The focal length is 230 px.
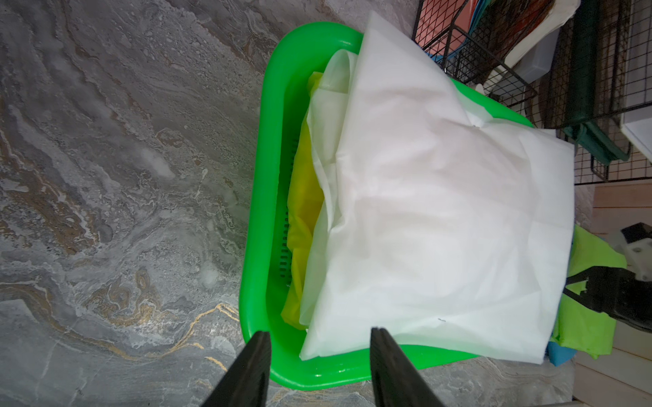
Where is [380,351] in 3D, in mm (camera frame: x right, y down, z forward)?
(20, 48, 79)

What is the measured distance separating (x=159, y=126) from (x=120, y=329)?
175mm

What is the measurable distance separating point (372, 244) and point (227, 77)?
0.215 m

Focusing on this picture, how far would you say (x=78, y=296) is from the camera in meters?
0.190

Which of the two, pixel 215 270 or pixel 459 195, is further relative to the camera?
pixel 215 270

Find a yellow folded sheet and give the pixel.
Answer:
[303, 211]

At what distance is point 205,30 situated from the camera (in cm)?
22.8

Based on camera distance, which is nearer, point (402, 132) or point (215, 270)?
point (402, 132)

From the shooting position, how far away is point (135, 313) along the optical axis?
8.08 inches

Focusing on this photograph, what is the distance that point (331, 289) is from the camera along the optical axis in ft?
0.480

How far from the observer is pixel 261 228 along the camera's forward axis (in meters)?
0.152

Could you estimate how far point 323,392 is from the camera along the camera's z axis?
0.275 m

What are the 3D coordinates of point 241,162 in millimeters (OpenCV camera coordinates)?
(-85, -43, 241)

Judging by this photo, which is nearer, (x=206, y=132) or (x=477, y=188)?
(x=477, y=188)

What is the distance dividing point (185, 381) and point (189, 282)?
9.0 centimetres

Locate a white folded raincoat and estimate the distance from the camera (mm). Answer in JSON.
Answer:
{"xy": [440, 211], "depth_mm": 166}

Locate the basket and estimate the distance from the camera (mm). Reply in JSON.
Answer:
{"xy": [259, 229], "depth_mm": 152}

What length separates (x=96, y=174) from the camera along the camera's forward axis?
195 mm

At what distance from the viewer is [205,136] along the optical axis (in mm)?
228

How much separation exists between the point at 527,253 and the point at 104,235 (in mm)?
374
